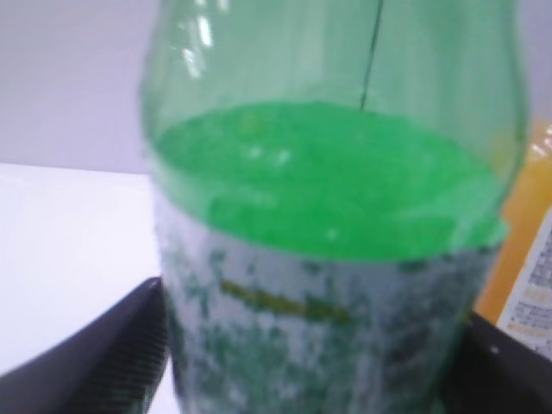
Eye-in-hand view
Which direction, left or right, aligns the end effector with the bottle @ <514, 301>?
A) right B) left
A
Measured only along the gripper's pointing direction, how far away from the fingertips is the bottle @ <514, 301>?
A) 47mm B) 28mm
B
